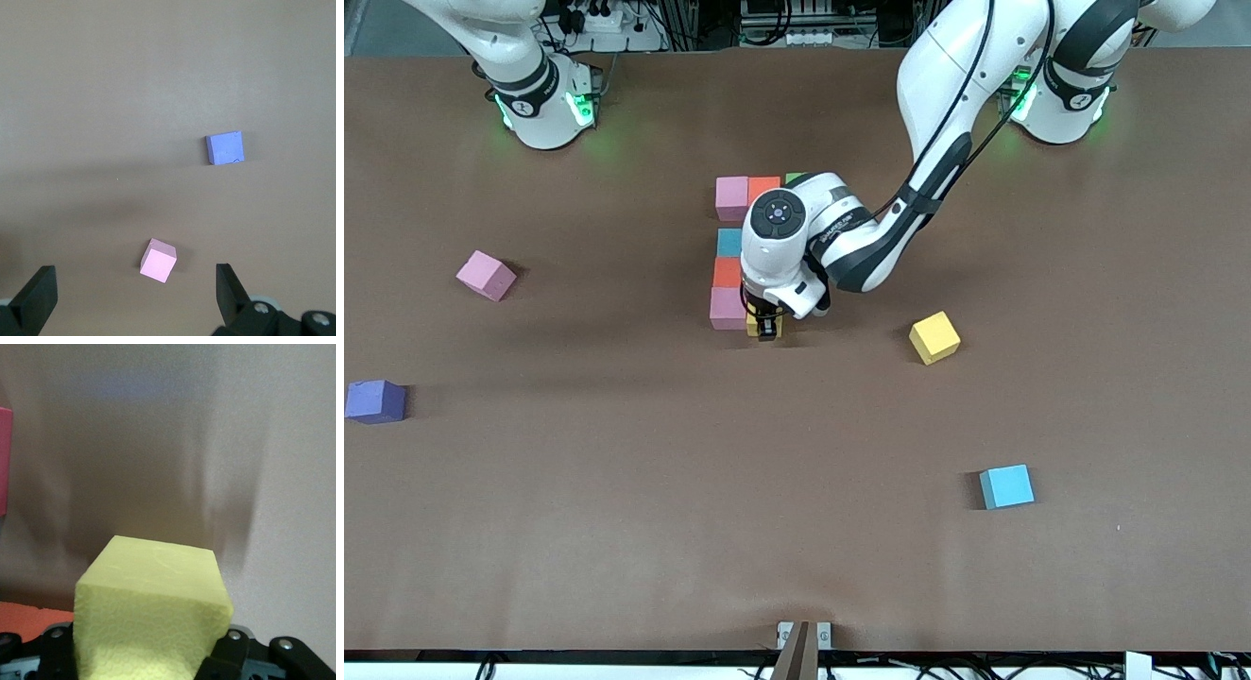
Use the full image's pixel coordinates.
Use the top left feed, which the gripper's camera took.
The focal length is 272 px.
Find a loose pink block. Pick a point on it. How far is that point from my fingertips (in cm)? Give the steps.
Where the fingertips would meet: at (137, 267), depth ≈ 16.4 cm
Loose pink block: at (158, 260), depth ≈ 56.9 cm
Forward = object depth − fingertip depth = 56.9 − 16.4 = 40.5 cm
Right of the fingertips ≈ 1.8 cm
Down from the fingertips ≈ 13.3 cm
Straight-line distance = √(forward² + right² + down²) = √(40.5² + 1.8² + 13.3²) = 42.7 cm
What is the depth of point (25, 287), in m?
0.123
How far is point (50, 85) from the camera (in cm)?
58.2
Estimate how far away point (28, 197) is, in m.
0.617
